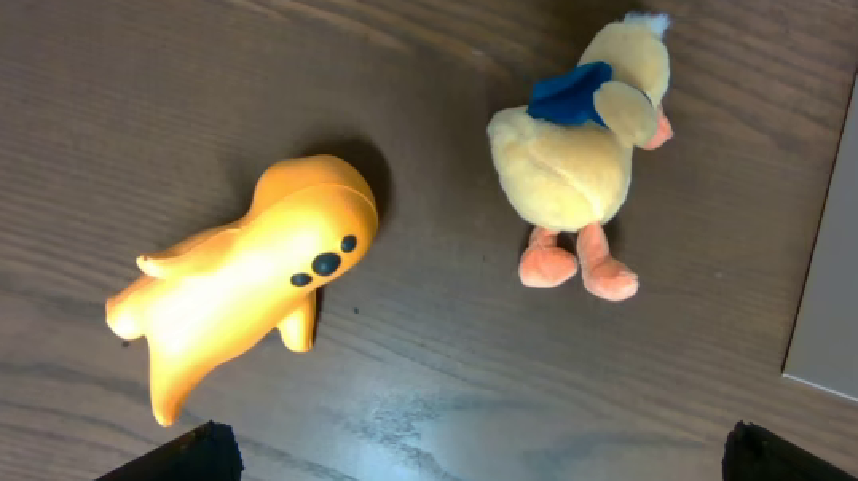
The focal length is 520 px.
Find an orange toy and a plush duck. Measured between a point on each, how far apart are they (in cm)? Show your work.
Orange toy: pixel (225, 287), depth ≈ 23.9 cm
Plush duck: pixel (565, 139), depth ≈ 24.3 cm
Gap across the image ≈ 17.2 cm
Depth gap = 24.3 - 23.9 = 0.4 cm
Total distance = √(gap across the image² + depth gap²) = √(17.2² + 0.4²) = 17.2 cm
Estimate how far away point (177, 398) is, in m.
0.247
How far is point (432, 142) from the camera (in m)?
0.302
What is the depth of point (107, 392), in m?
0.301
